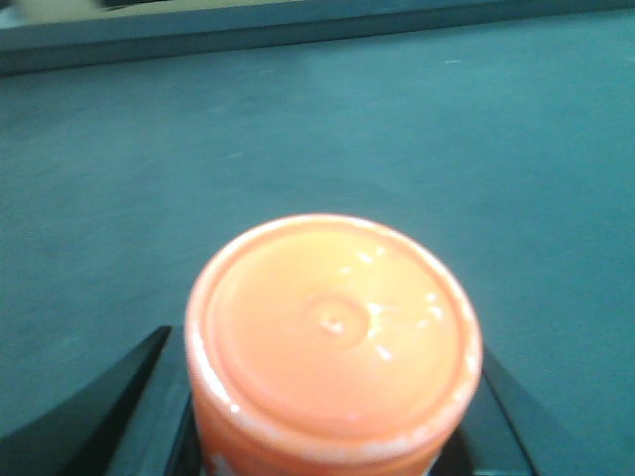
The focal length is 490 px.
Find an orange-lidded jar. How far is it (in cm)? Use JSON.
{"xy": [333, 336], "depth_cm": 8.3}
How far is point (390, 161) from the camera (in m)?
0.643
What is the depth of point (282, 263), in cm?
9.4
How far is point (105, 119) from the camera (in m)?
0.710
